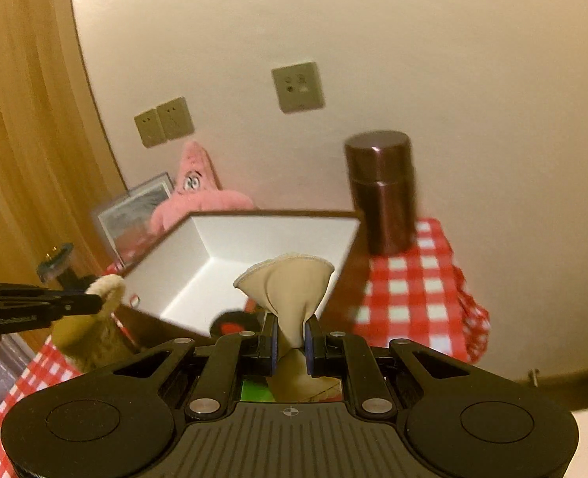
**Question:** What's the depth of the spot at (x=419, y=37) in this frame?
(A) 38.2 centimetres
(B) 71.0 centimetres
(C) 132.0 centimetres
**Answer:** (A)

**Question:** Work out how far the spot at (x=430, y=336) is from the camera's viewpoint.
(A) 3.3 centimetres
(B) 7.2 centimetres
(C) 33.7 centimetres
(D) 15.6 centimetres
**Answer:** (C)

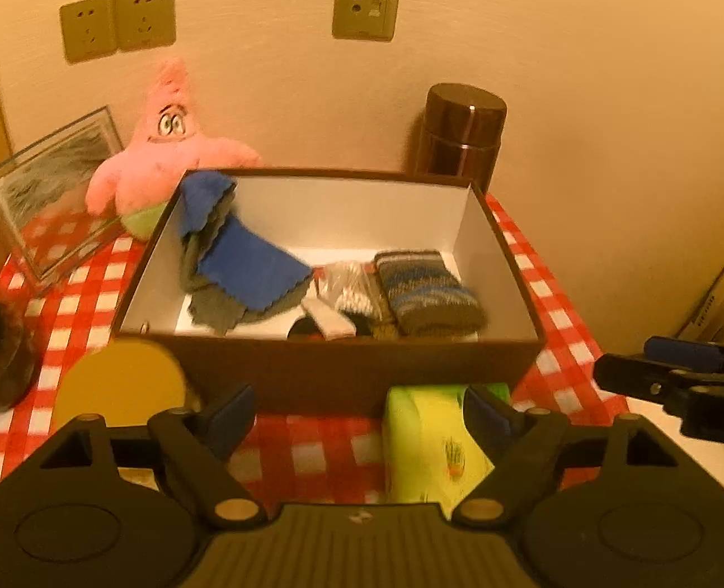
**Question:** What's the depth of the spot at (x=689, y=312) in this frame?
(A) 76.2 centimetres
(B) 125.4 centimetres
**Answer:** (B)

**Question:** Work out how far the spot at (x=374, y=186) is from the camera's viewpoint.
(A) 48.0 centimetres
(B) 11.2 centimetres
(C) 23.2 centimetres
(D) 5.4 centimetres
**Answer:** (A)

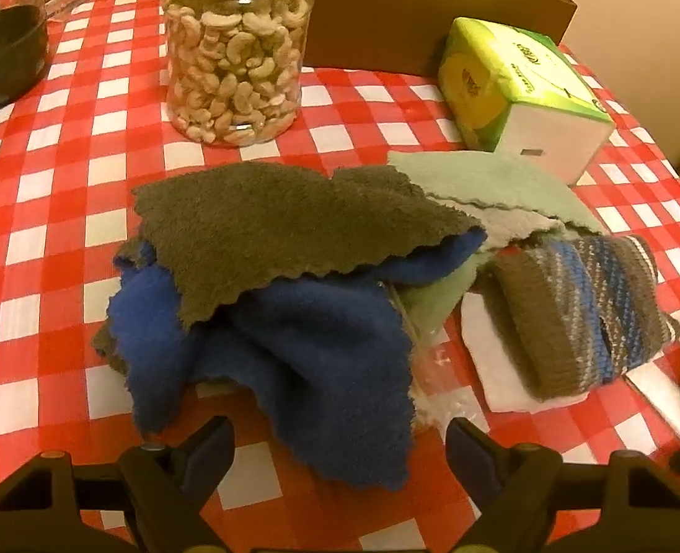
**Question:** What's the depth of the spot at (x=385, y=416) in this frame?
(A) 4.4 centimetres
(B) 18.6 centimetres
(C) 9.1 centimetres
**Answer:** (B)

**Question:** Work out how far the spot at (x=292, y=188) is from the camera's viewpoint.
(A) 15.4 centimetres
(B) 7.9 centimetres
(C) 11.0 centimetres
(D) 21.7 centimetres
**Answer:** (D)

